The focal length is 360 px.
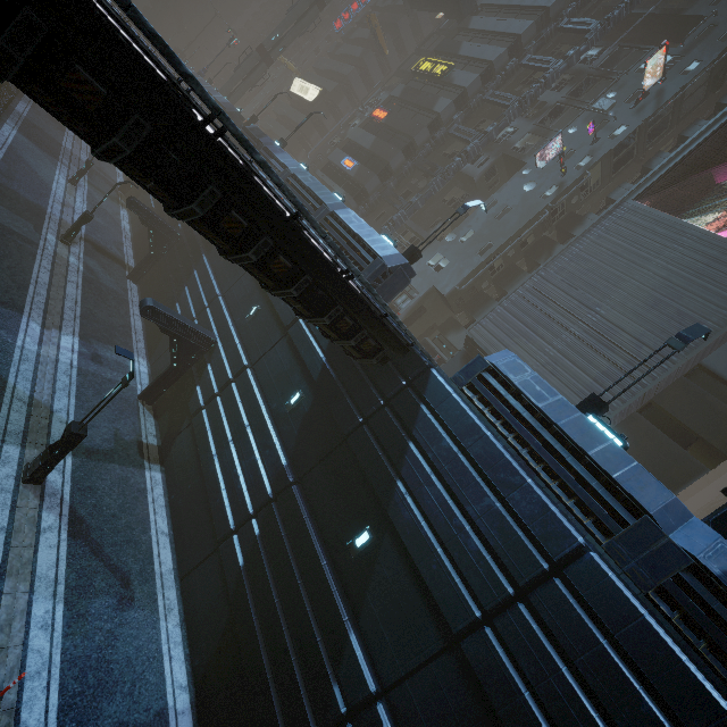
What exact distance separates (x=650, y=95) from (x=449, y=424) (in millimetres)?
31567

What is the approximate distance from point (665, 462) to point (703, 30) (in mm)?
31005

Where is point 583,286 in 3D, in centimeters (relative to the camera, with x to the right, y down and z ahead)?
(1284, -448, 2123)

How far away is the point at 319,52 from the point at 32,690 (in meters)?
89.9

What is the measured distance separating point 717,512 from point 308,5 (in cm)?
6027

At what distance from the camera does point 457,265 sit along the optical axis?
28.3 metres

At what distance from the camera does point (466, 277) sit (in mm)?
27672

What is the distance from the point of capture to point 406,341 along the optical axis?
1159cm

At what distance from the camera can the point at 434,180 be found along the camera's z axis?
30.3m

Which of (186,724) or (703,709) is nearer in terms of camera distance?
(703,709)

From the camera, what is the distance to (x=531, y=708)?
7.13 meters

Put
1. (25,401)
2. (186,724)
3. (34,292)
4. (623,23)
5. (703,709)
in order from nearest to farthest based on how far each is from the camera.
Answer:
1. (703,709)
2. (186,724)
3. (25,401)
4. (34,292)
5. (623,23)

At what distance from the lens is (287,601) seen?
10547 millimetres

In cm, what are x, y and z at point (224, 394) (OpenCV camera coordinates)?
(-608, 137, 1589)

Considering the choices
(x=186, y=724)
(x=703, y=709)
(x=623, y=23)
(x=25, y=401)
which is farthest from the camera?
(x=623, y=23)

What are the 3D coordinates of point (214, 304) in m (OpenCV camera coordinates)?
(-7.98, -3.13, 19.42)

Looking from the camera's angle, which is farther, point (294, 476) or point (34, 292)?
point (34, 292)

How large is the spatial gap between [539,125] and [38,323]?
36.6 metres

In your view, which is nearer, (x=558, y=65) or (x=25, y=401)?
(x=25, y=401)

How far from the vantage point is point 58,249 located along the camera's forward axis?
70.6 feet

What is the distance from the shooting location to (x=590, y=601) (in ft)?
24.0

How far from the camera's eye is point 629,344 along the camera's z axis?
18.8 meters

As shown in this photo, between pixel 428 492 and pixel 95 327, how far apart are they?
63.6ft
